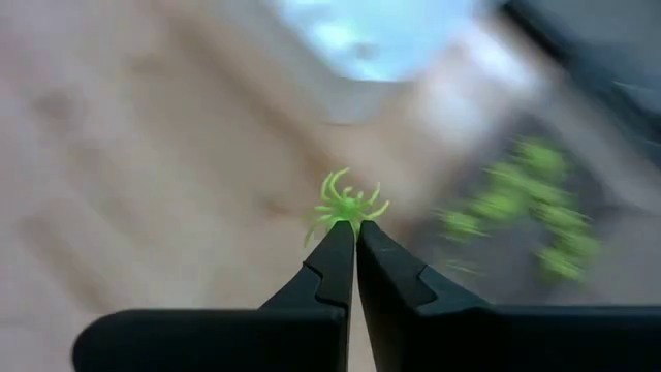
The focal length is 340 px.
**Question:** what is distance of point (291,43) to the camera
Reply in plain English.
**Answer:** Around 269 millimetres.

**Question:** Point (607,104) closer than 200 millimetres to the lens? (Y/N)
**Answer:** N.

**Question:** Estimate depth: the dark bin at pixel (518,224). Reply in plain English.
**Answer:** Maybe 256 millimetres.

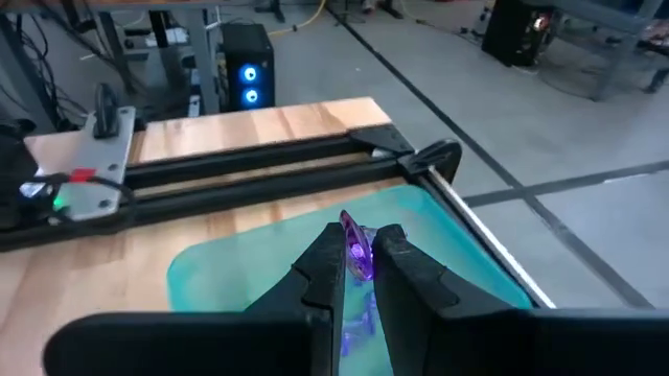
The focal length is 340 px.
**Question:** what is distance of point (528,110) to the camera
Reply in plain English.
**Answer:** Around 2359 millimetres.

**Question:** The small purple trinket at pixel (354,230) closer than 70 millimetres to the lens? (Y/N)
**Answer:** N.

**Question:** Estimate depth: point (567,180). Reply in plain English.
**Answer:** Maybe 1775 millimetres.

